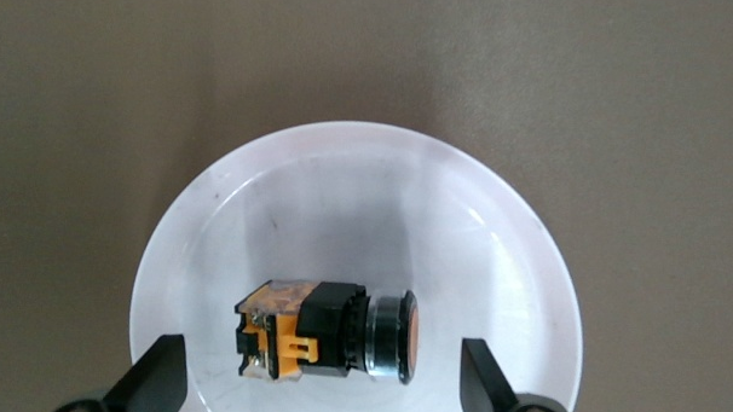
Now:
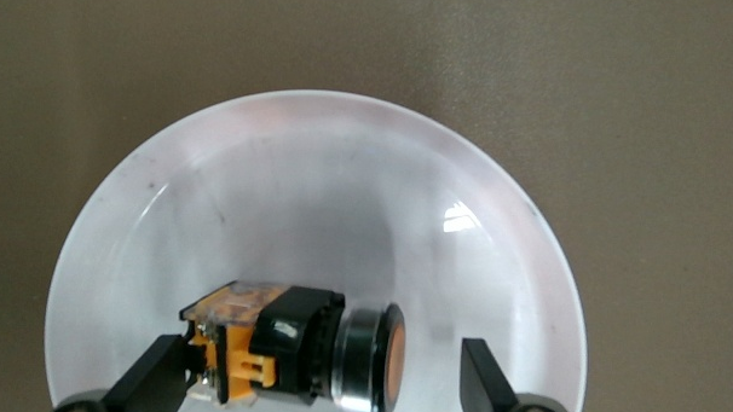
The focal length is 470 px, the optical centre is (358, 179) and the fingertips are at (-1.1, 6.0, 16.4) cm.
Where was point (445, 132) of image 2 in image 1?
[465, 158]
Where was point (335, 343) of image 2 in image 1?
[366, 324]
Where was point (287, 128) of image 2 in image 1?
[327, 152]
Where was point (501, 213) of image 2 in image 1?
[510, 225]
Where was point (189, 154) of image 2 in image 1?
[248, 171]
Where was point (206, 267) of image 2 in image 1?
[261, 265]
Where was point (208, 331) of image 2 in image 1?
[259, 321]
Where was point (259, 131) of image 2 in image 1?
[305, 154]
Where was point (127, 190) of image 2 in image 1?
[198, 200]
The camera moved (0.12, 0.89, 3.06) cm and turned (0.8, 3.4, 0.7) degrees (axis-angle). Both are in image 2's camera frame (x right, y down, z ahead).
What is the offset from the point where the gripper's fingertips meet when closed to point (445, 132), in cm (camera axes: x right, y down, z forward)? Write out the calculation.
Match in image 1: (465, 158)
Lens distortion: small
With the camera's turn undone = (465, 158) rotated by (-0.8, -3.4, -0.7) degrees = (436, 164)
Disparity in y = 164 - 132 = 32 px
Pixels from centre = 164 - 179 = -15 px
Depth = (focal length * move down - pixels from centre * move ahead) / disparity = (470 * 0.89 - (-15) * 3.06) / 32 = (418.3 - (-45.9)) / 32 = 464.2 / 32 = 14.5 cm
Right of the camera = (x - centre x) * depth / focal length = (445 - 358) * 14.5 / 470 = 2.7 cm
Down from the camera = (y - centre y) * depth / focal length = (132 - 179) * 14.5 / 470 = -1.4 cm
From the fingertips = (right, down, depth) - fingertips = (2.7, -1.4, 14.5) - (-1.1, 6.0, 16.4) = (3.8, -7.4, -1.9) cm
Would the fingertips close on that exact spot? no
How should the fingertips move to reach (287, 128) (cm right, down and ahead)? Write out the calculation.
Match in image 1: (327, 152)
Lens distortion: small
With the camera's turn undone = (327, 152) rotated by (-0.8, -3.4, -0.7) degrees = (299, 159)
Disparity in y = 159 - 128 = 31 px
Pixels from centre = 159 - 179 = -20 px
Depth = (focal length * move down - pixels from centre * move ahead) / disparity = (470 * 0.89 - (-20) * 3.06) / 31 = (418.3 - (-61.2)) / 31 = 479.5 / 31 = 15.5 cm
Right of the camera = (x - centre x) * depth / focal length = (287 - 358) * 15.5 / 470 = -2.3 cm
Down from the camera = (y - centre y) * depth / focal length = (128 - 179) * 15.5 / 470 = -1.7 cm
From the fingertips = (right, down, depth) - fingertips = (-2.3, -1.7, 15.5) - (-1.1, 6.0, 16.4) = (-1.2, -7.7, -0.9) cm
Would the fingertips close on that exact spot? no
